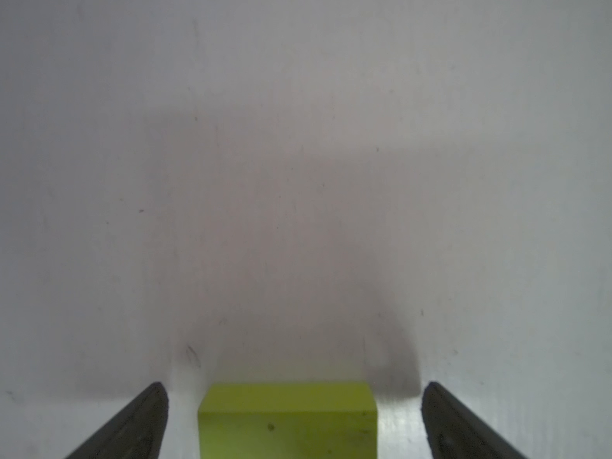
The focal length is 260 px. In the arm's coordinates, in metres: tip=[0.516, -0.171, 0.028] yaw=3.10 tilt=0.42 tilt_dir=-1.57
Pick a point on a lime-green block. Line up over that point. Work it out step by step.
Lime-green block: at (287, 420)
Spot straight below the gripper: (281, 387)
Offset right in the picture ≈ 0.002 m
Offset up in the picture ≈ -0.004 m
Picture right, in the arm's axes = (cos(yaw), sin(yaw)) = (cos(3.10), sin(3.10)) = (-0.999, 0.042)
Picture up, in the arm's axes = (-sin(yaw), cos(yaw)) = (-0.042, -0.999)
Move = offset right × picture right + offset up × picture up = 0.002 × (-0.999, 0.042) + (-0.004) × (-0.042, -0.999) = (-0.002, 0.004) m
Target = tip + move = (0.516, -0.171) + (-0.002, 0.004) = (0.514, -0.167) m
Length of the move = √((-0.002)² + 0.004²) = 0.004 m
Lined up before the move (within 0.02 m)? 0.004 < 0.02, so yes
